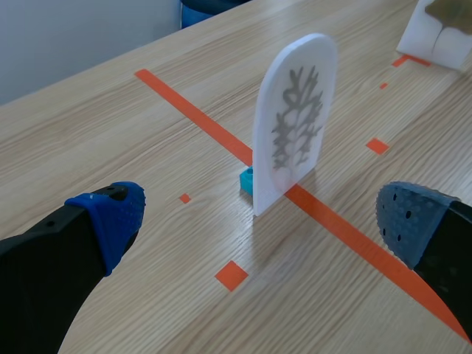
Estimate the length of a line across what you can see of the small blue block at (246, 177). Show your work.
Real size ≈ 2.4 cm
Endpoints: (246, 169), (246, 192)
Size in pixels = 192 − 169 = 23 px
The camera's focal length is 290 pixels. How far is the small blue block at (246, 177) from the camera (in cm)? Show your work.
Distance from the camera = focal length × real size / size in pixels = 290 × 2.4 / 23 = 30.3 cm
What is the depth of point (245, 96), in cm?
38.5
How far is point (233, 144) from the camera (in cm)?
33.2
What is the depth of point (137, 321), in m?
0.22
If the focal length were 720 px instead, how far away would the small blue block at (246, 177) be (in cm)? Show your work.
Distance from the camera = focal length × real size / size in pixels = 720 × 2.4 / 23 = 75.1 cm
